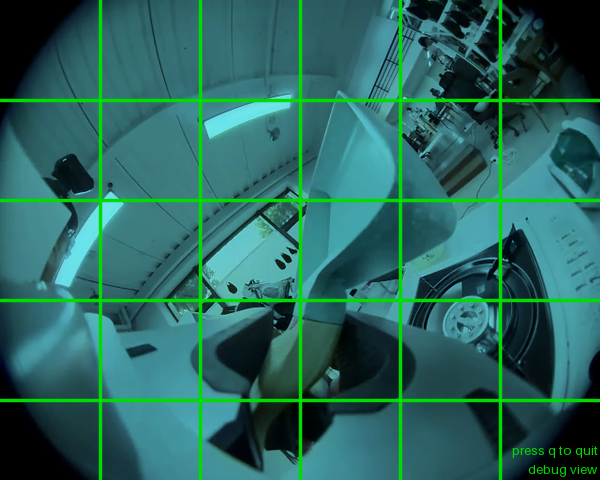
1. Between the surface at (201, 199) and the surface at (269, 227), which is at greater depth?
the surface at (269, 227)
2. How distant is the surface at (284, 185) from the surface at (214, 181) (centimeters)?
around 163 cm
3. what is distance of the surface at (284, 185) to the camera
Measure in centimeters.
around 318 cm
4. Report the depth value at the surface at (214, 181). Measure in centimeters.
around 192 cm
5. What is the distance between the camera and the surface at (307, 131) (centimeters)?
around 276 cm
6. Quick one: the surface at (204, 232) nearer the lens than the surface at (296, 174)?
yes
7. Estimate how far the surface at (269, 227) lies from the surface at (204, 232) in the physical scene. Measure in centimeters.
around 130 cm
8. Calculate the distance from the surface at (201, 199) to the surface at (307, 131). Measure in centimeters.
around 267 cm
